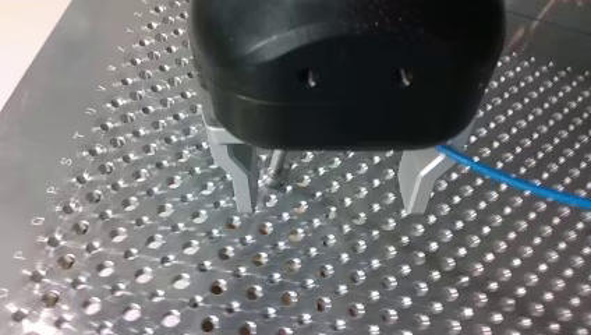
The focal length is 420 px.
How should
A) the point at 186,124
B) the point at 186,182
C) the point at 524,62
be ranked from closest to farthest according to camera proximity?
the point at 186,182 → the point at 186,124 → the point at 524,62

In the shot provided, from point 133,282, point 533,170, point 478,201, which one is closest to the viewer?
point 133,282

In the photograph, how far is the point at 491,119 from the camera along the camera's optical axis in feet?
1.16

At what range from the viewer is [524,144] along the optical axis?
354 millimetres

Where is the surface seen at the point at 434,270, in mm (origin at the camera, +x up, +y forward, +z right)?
(-57, 270, 85)

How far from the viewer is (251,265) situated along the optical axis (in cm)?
24.6

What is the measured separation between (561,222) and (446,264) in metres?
0.11

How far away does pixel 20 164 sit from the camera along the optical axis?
0.809 ft

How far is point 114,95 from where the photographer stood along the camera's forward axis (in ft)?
0.94

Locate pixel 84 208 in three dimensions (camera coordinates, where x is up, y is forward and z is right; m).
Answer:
(-0.016, 0.241, -0.123)

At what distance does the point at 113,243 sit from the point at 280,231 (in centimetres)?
9.5

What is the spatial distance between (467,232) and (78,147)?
0.26m

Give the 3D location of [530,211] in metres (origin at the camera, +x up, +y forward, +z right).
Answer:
(-0.023, 0.313, 0.169)

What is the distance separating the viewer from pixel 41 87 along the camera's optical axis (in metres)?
0.28

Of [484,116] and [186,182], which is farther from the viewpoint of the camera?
[484,116]

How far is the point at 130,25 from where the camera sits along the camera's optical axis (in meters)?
0.32

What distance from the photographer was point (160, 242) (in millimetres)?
242

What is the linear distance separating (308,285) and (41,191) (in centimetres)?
16.2

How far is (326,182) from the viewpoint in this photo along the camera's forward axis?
0.29 metres

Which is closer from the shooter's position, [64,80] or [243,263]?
[243,263]

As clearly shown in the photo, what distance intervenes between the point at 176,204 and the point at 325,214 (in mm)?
94

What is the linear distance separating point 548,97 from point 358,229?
0.801 ft

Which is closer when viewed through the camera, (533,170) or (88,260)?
(88,260)
